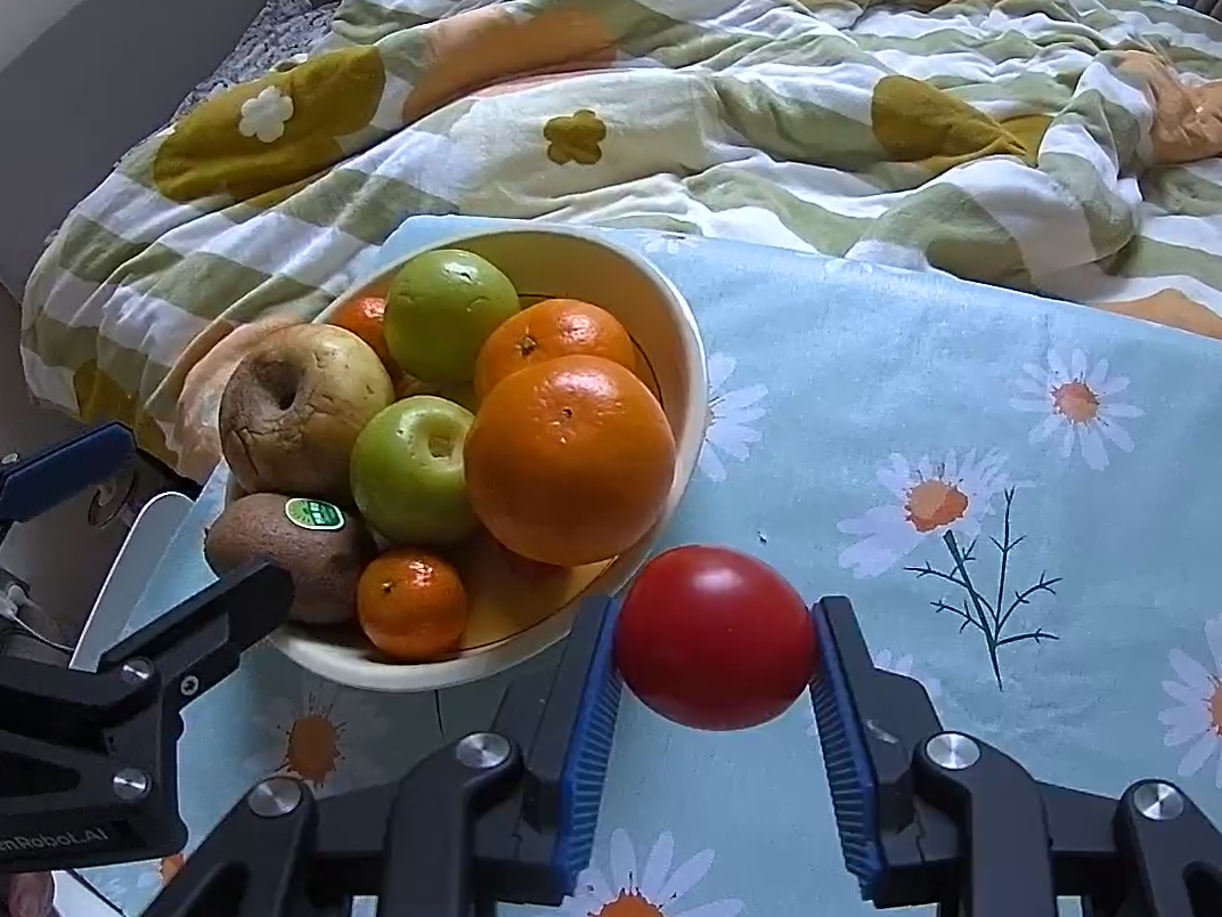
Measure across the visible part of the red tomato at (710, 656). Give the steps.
True size ≈ 3.0 cm
Edges: (688, 725), (745, 554)
Size in pixels = √((745 - 688)² + (725 - 554)²) = 180 px
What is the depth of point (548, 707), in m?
0.09
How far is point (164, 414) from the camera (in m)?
0.64
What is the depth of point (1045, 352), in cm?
26.1
